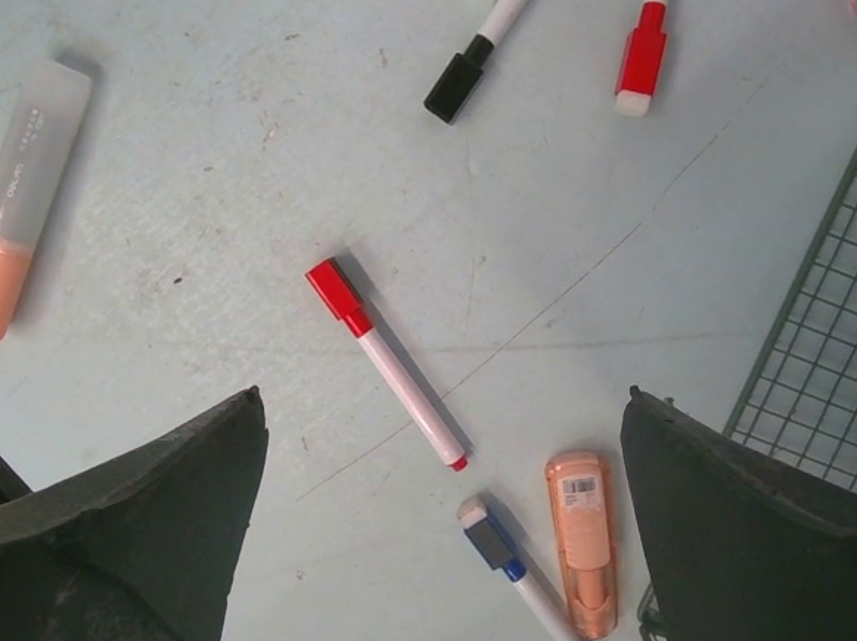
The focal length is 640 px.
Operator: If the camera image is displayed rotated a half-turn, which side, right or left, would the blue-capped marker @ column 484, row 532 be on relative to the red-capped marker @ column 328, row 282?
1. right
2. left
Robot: 2. left
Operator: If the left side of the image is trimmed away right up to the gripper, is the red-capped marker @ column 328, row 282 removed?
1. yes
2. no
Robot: 1. yes
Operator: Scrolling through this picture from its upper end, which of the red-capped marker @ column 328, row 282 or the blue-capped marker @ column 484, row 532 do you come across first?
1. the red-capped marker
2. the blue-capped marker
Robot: 1. the red-capped marker
